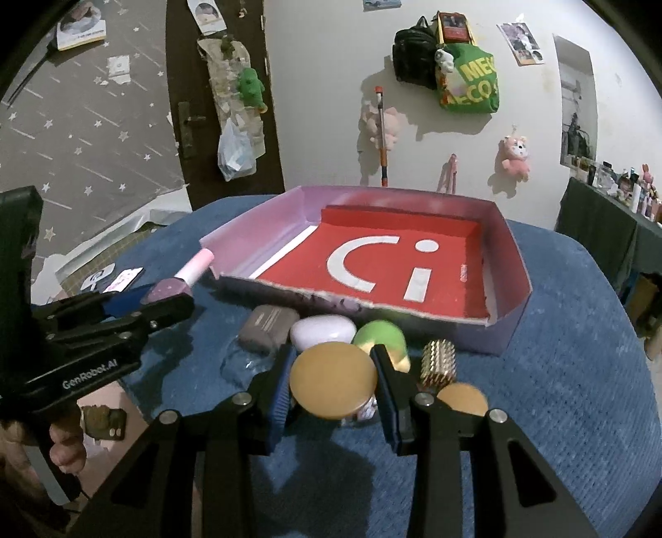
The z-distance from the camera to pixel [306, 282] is 29 centimetres.
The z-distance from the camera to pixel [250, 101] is 100 centimetres.
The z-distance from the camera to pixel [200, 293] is 30 centimetres.
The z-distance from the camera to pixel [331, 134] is 131 centimetres.
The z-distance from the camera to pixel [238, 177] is 117 centimetres.
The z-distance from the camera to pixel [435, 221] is 34 centimetres.
